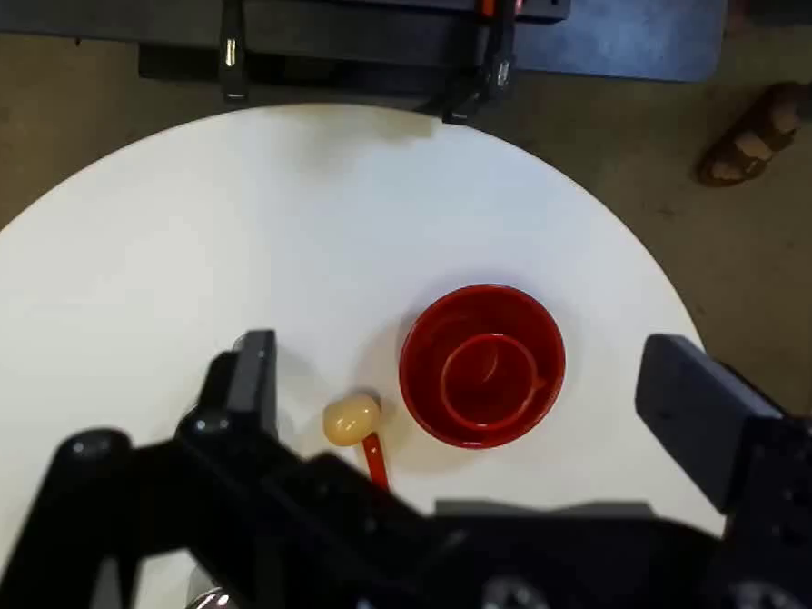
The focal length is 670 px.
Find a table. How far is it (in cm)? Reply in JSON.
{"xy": [65, 300], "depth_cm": 64.4}
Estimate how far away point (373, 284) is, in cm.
66.9
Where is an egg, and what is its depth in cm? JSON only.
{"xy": [351, 420], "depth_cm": 64.7}
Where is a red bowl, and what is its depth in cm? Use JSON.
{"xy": [482, 309], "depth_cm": 63.8}
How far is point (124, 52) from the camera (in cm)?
135.7
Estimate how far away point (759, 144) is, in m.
1.348
